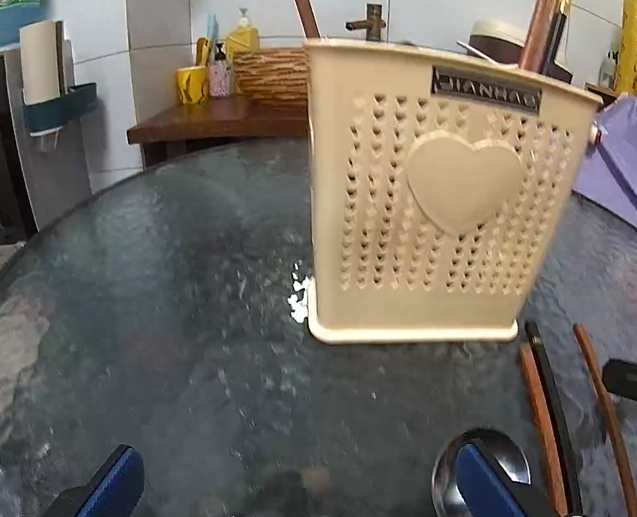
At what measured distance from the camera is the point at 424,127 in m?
0.155

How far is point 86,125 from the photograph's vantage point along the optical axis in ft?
2.685

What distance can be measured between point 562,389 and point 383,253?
0.135 metres

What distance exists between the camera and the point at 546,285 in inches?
11.21

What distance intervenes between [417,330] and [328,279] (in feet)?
0.209

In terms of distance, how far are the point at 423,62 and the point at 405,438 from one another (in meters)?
0.163

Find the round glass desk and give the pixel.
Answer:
(148, 312)

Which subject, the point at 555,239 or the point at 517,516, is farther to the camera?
the point at 555,239

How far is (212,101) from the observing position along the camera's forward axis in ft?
3.269

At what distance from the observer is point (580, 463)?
148 mm

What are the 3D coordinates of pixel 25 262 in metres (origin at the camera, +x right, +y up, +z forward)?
(-0.272, 0.010, 0.296)

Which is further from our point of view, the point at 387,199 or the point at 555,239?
the point at 555,239

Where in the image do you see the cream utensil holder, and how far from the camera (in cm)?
(444,190), 17.0 cm

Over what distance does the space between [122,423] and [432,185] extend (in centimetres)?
18.4

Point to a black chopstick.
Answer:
(553, 395)

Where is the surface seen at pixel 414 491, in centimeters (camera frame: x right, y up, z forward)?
(4.2, -9.6, 14.2)

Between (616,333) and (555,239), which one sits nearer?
(616,333)

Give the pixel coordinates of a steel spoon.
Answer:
[448,491]

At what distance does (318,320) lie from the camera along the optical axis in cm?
21.9

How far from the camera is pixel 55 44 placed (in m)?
0.540

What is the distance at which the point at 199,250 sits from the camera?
1.004ft
